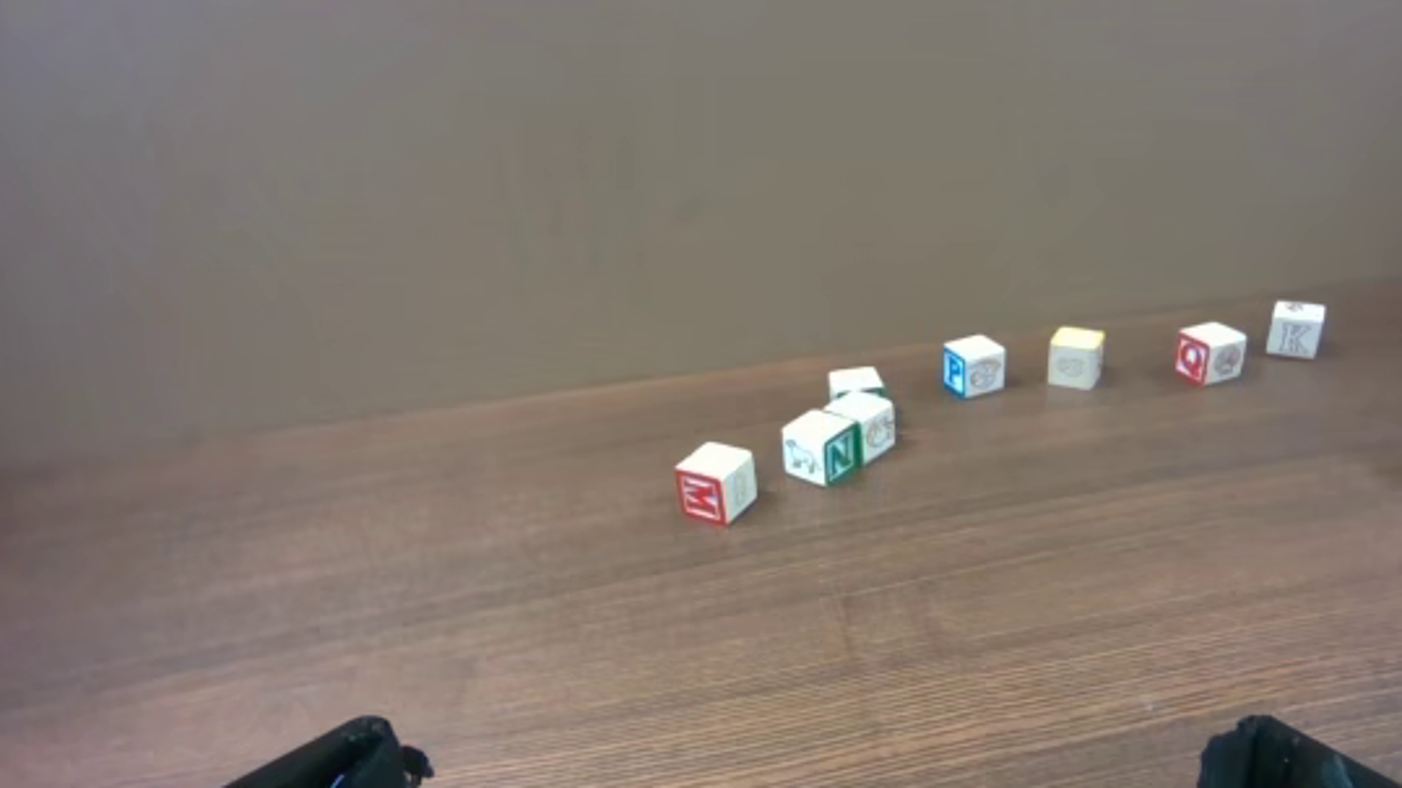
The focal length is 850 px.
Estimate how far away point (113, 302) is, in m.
0.53
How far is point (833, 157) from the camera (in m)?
0.56
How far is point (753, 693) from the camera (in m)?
0.34
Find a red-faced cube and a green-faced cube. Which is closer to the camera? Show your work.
Red-faced cube: pixel (1210, 341), depth ≈ 53.2 cm
Green-faced cube: pixel (823, 435), depth ≈ 46.2 cm
Compare the depths: 46.2 < 53.2
Closer to the camera: green-faced cube
